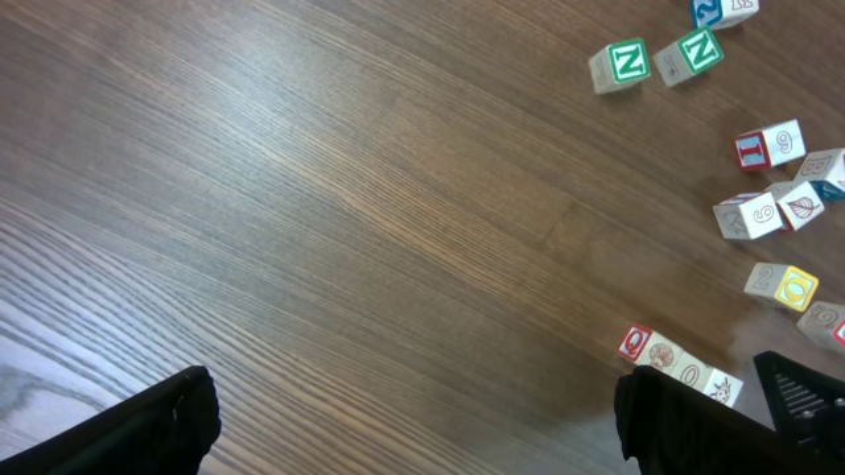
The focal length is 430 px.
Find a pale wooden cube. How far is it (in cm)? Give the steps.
Pixel: (749, 219)
Edges: (741, 194), (755, 238)
Apparent span = sqrt((755 - 741)^2 + (238 - 194)^2) = 46 px
Actual span ≈ 3.6 cm
Depth = focal length * actual span / apparent span = 430 * 3.6 / 46 = 33.7 cm
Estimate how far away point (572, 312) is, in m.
0.354
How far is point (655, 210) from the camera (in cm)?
35.8
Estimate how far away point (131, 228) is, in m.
0.323
